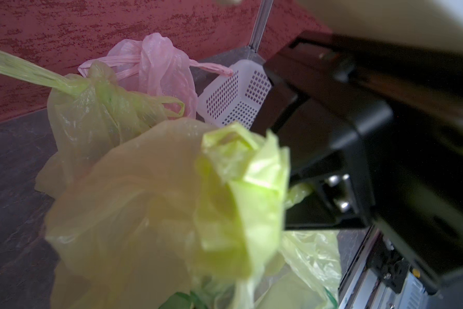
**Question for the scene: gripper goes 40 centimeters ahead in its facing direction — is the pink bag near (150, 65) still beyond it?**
no

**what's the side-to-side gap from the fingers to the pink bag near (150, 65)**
13.8 centimeters to the left

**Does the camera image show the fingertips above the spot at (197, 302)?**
yes

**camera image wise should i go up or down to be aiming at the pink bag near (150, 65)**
up

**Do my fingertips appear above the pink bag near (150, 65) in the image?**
no

